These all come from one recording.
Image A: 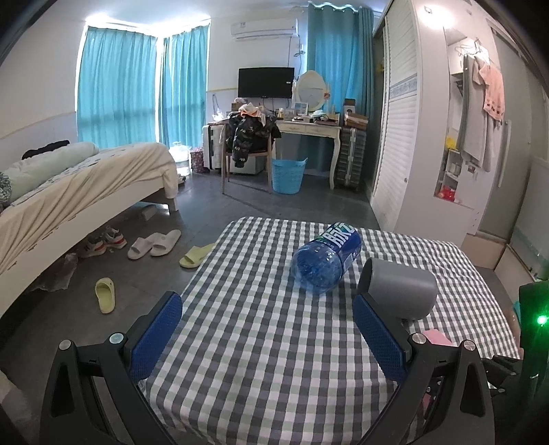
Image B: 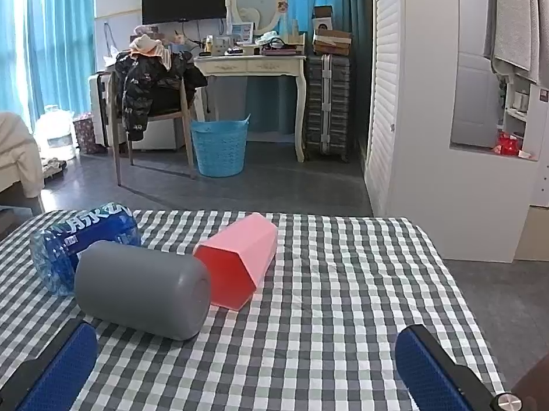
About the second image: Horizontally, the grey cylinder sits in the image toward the left.
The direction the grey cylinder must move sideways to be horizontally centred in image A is left.
